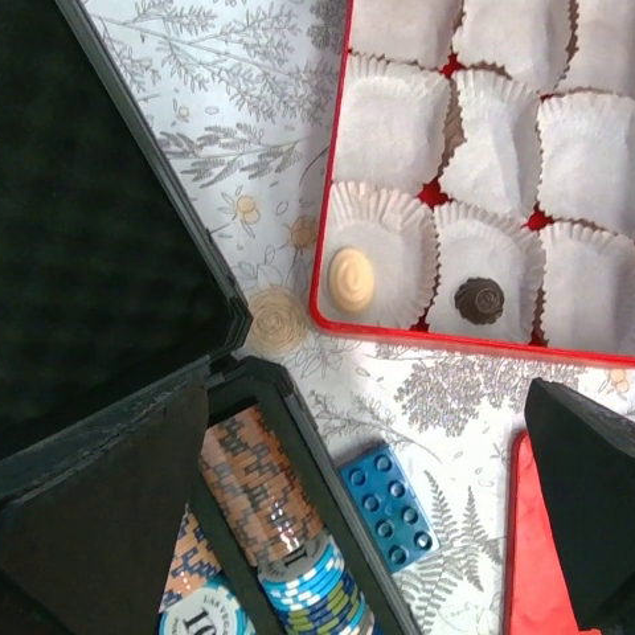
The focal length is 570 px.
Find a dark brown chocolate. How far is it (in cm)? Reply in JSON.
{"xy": [479, 296], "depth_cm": 33.0}
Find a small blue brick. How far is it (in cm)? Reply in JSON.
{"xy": [379, 486], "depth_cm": 31.4}
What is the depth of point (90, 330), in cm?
26.4
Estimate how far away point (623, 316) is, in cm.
34.3
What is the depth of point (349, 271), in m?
0.33
